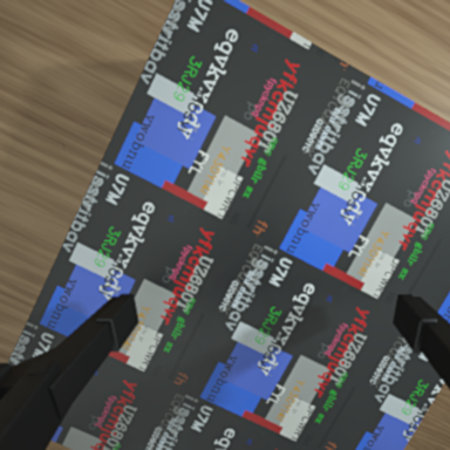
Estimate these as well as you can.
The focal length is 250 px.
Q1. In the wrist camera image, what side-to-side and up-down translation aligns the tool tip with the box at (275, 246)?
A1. 5mm right, 19mm up.

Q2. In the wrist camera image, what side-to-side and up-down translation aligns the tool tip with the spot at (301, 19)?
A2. 25mm right, 149mm up.

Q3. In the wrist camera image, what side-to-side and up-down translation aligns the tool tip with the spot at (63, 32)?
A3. 137mm left, 139mm up.

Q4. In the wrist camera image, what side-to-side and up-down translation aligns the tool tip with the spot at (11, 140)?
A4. 179mm left, 69mm up.

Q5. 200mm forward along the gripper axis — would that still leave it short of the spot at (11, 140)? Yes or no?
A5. No.

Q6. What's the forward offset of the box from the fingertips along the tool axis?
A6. About 23mm.

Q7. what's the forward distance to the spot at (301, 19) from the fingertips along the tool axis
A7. About 119mm.

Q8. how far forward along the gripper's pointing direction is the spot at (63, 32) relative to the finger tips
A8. About 111mm.

